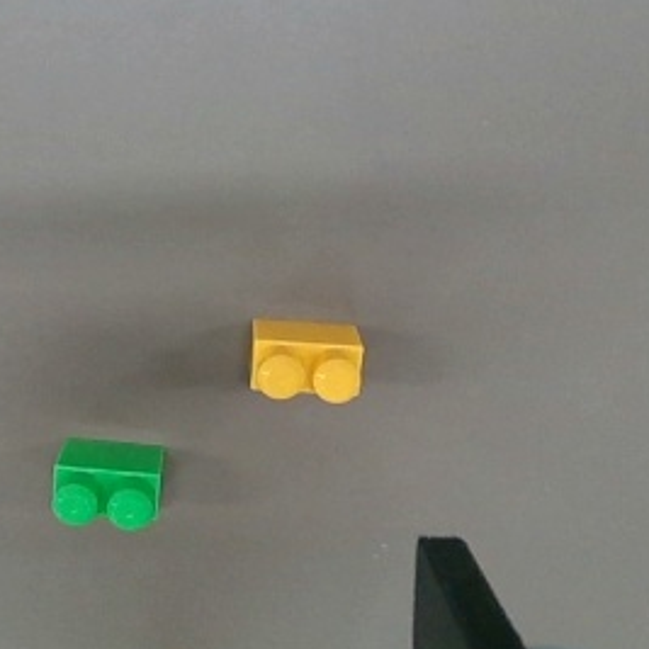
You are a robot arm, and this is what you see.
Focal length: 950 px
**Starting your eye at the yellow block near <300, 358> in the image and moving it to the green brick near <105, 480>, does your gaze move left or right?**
Left

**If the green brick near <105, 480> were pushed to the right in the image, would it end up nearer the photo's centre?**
Yes

